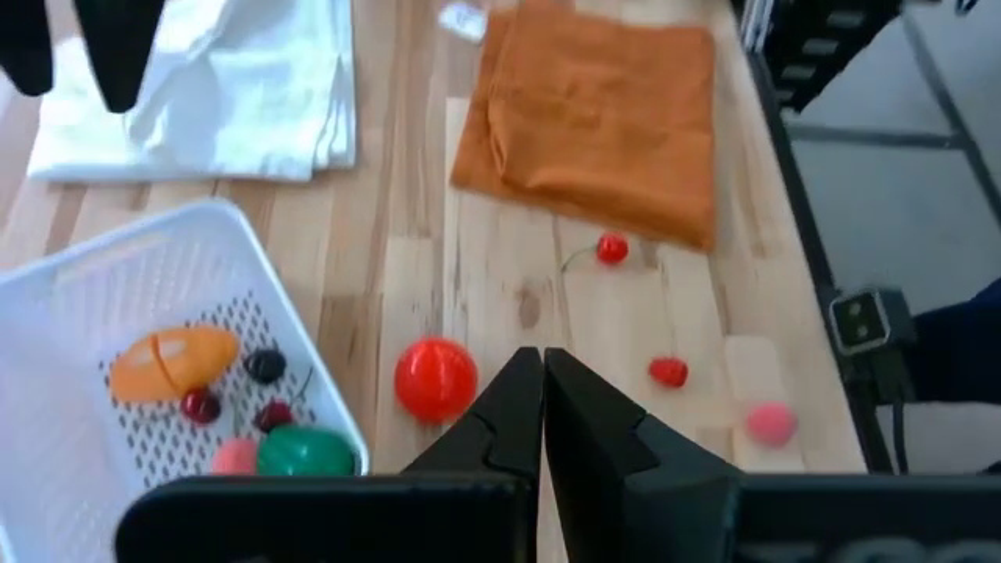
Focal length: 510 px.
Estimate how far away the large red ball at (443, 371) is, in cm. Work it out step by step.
Real size ≈ 5.1 cm
Endpoints: (407, 408), (464, 351)
Size in pixels = √((464 − 407)² + (408 − 351)²) = 81 px
Distance = focal length × real size ÷ size in pixels = 510 × 5.1 ÷ 81 = 32.1 cm
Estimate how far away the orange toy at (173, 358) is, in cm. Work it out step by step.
Real size ≈ 4.2 cm
Endpoints: (170, 330), (178, 397)
Size in pixels = √((178 − 170)² + (397 − 330)²) = 67 px
Distance = focal length × real size ÷ size in pixels = 510 × 4.2 ÷ 67 = 32.0 cm
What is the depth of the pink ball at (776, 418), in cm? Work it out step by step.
Real size ≈ 3.4 cm
Endpoints: (756, 439), (789, 406)
Size in pixels = √((789 − 756)² + (439 − 406)²) = 47 px
Distance = focal length × real size ÷ size in pixels = 510 × 3.4 ÷ 47 = 36.9 cm
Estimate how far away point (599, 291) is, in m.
0.40
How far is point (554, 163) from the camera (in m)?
0.44
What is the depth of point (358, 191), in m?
0.41
